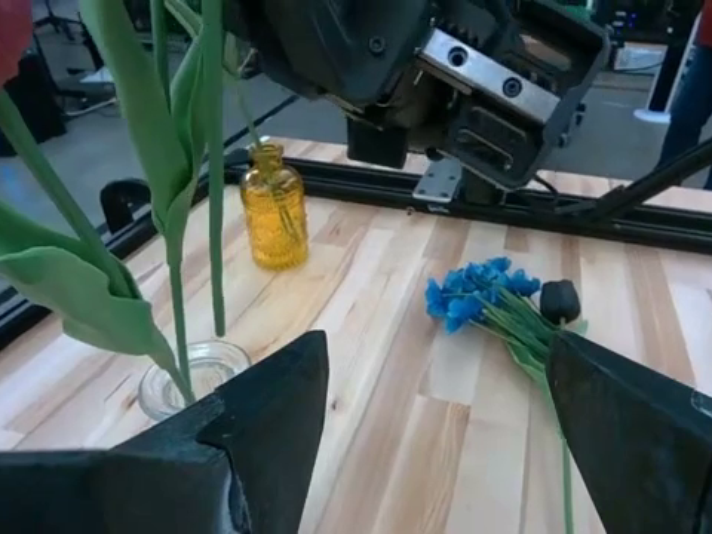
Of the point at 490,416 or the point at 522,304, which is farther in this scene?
the point at 522,304

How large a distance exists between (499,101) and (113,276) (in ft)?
0.436

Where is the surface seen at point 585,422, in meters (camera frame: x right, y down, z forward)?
(0.042, 0.029, 0.085)

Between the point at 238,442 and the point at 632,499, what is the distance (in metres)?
0.061

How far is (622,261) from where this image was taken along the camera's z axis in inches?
20.78

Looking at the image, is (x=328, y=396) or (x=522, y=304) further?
(x=522, y=304)

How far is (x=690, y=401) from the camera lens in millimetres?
67

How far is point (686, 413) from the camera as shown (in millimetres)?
63

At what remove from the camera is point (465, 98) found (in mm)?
167

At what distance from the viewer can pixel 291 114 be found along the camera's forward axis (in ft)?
11.821

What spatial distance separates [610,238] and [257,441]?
0.596 m

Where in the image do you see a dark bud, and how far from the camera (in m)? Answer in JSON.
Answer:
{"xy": [558, 301], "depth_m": 0.412}

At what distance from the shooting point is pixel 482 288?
448 millimetres

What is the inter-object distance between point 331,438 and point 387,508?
68mm

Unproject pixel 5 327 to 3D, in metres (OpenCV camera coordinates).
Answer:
(-0.314, 0.054, 0.453)

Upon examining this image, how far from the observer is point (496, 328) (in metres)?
0.427

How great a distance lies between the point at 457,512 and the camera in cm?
30.4

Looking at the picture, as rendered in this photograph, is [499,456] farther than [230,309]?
No
